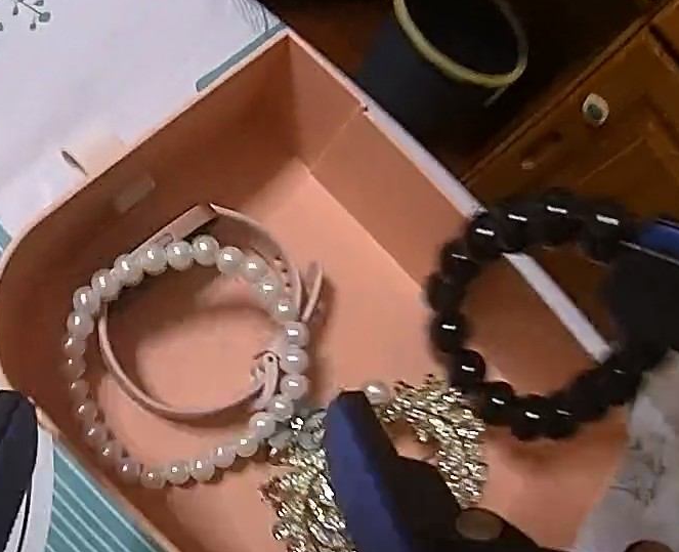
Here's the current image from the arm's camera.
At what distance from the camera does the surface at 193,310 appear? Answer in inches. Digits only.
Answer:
7.8
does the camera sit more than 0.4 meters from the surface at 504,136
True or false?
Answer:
true
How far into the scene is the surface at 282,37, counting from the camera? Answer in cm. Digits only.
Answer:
18.6
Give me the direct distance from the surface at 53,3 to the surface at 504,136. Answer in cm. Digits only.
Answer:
74.4
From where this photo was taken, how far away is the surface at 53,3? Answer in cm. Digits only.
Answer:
21.5
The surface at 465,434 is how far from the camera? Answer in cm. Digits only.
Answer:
19.9
